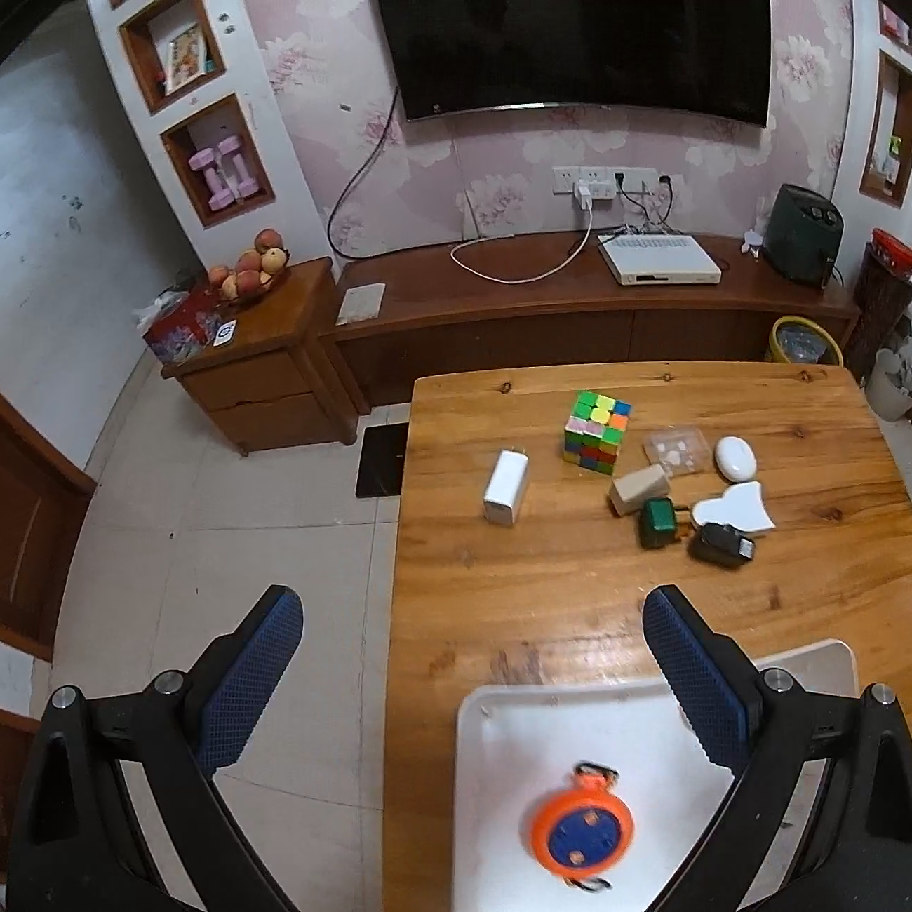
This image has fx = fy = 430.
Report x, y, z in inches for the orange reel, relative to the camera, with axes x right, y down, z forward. (3.1, 10.0, 8.5)
